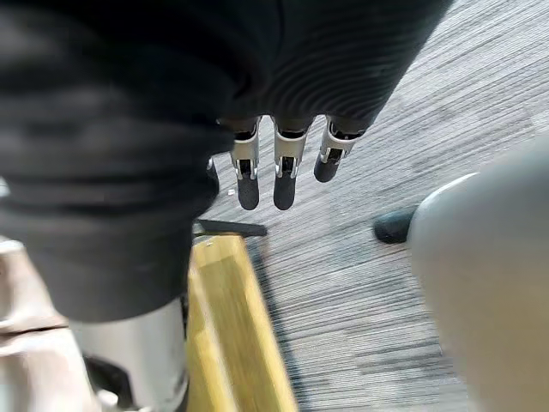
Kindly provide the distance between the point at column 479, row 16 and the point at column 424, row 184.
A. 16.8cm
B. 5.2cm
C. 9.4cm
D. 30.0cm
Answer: D
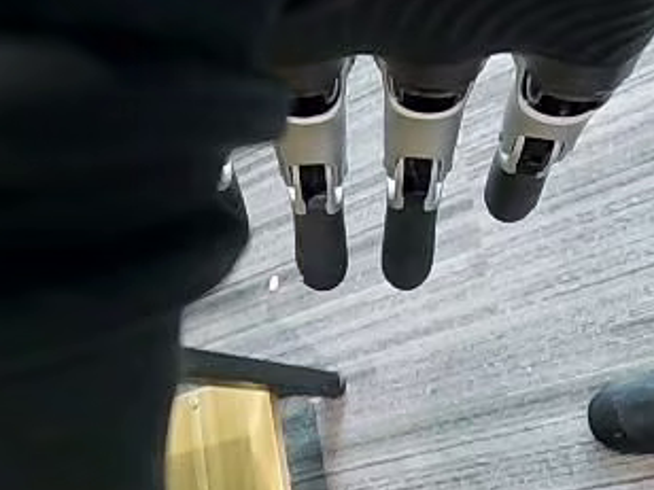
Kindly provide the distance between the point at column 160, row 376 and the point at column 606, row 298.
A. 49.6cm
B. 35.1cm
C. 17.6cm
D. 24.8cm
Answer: A
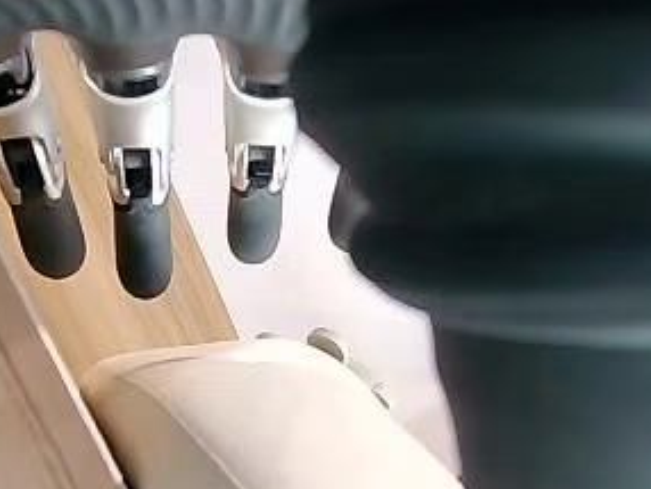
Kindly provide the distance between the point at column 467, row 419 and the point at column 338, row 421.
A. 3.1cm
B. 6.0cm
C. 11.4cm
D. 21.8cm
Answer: B
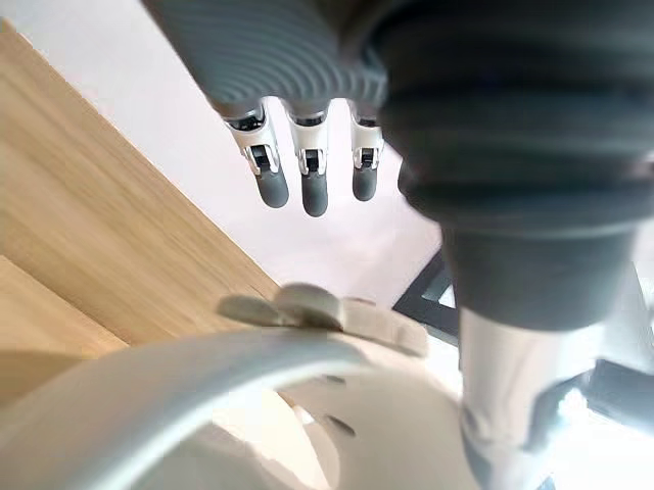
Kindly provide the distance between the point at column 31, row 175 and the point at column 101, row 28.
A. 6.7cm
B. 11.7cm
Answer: A
